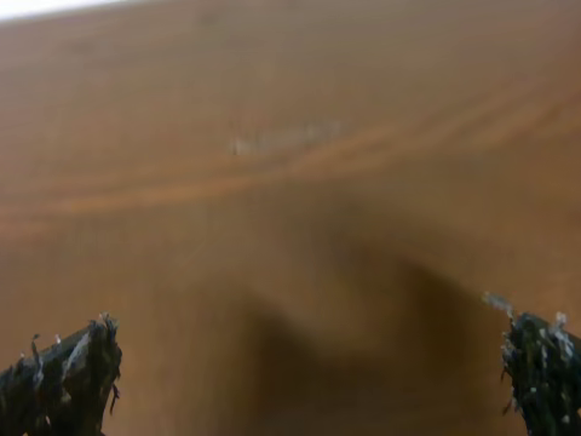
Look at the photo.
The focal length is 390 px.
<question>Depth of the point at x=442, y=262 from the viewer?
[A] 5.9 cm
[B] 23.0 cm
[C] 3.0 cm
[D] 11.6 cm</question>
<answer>B</answer>
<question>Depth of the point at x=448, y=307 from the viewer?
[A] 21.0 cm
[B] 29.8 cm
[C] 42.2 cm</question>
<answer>A</answer>
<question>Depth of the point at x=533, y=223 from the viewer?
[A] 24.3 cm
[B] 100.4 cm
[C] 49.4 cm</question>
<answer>A</answer>
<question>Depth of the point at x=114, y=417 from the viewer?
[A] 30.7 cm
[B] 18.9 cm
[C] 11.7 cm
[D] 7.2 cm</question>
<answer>B</answer>
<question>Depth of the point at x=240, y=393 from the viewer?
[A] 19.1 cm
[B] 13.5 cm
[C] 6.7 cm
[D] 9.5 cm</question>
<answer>A</answer>
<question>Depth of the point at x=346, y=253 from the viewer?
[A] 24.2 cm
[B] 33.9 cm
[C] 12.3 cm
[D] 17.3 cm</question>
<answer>A</answer>
